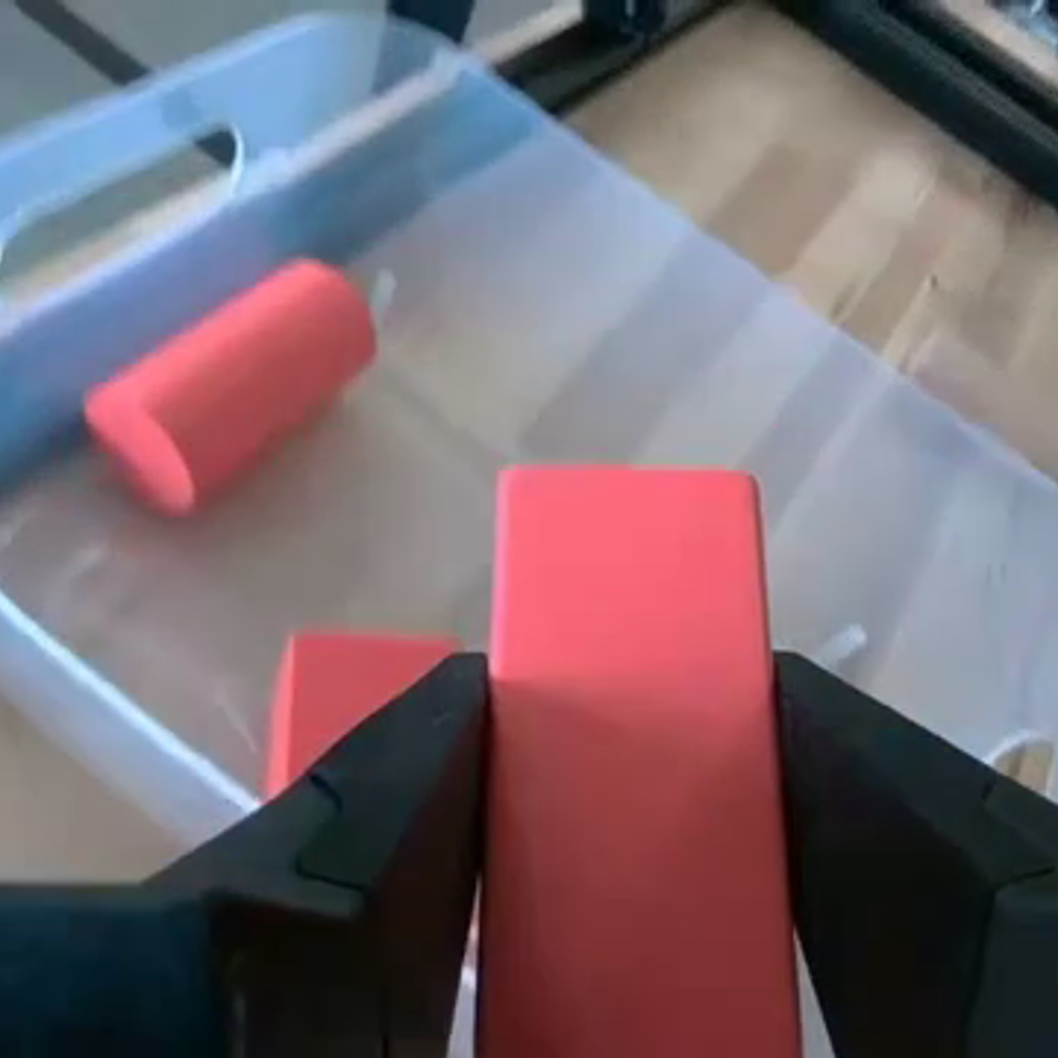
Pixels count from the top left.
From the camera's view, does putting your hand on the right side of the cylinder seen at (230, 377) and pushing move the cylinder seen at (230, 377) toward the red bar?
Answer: no
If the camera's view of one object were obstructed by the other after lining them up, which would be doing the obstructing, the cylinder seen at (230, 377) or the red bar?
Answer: the red bar
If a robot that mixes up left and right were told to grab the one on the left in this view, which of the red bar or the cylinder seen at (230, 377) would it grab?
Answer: the red bar
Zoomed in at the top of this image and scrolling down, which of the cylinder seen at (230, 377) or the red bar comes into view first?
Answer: the cylinder
